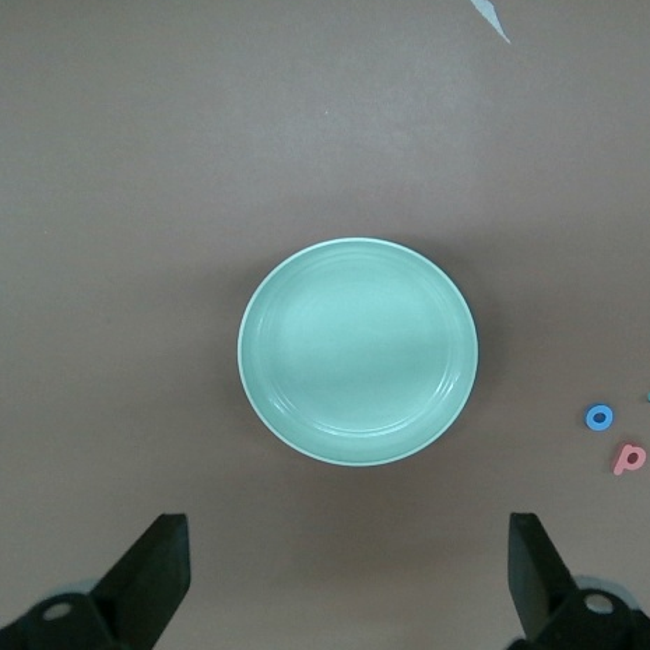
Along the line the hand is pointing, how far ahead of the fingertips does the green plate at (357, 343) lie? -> Something like 30.5 cm.
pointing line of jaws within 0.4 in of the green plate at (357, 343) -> no
